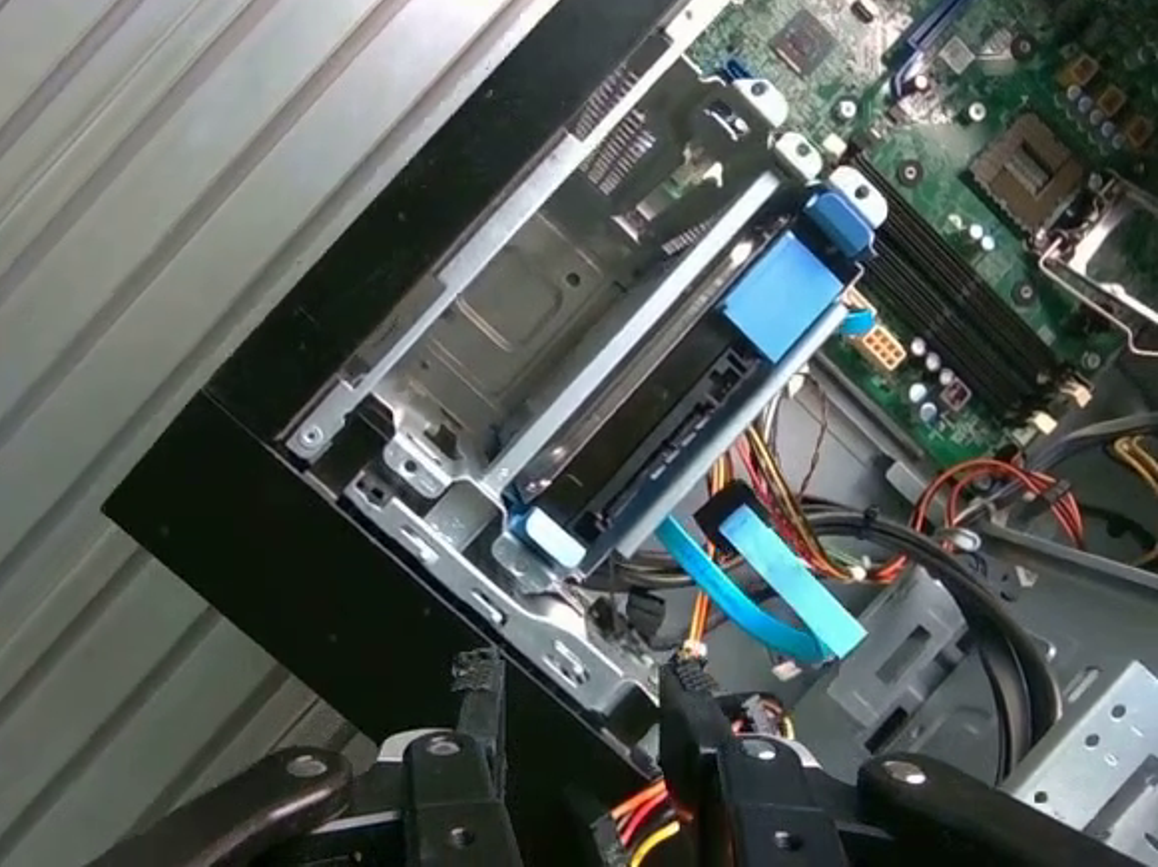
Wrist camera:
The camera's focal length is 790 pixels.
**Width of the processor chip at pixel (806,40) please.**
Approximately 0.022 m.

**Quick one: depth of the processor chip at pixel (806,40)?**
Approximately 0.332 m.

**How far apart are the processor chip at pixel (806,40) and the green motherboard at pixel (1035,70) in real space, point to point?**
Approximately 0.104 m.

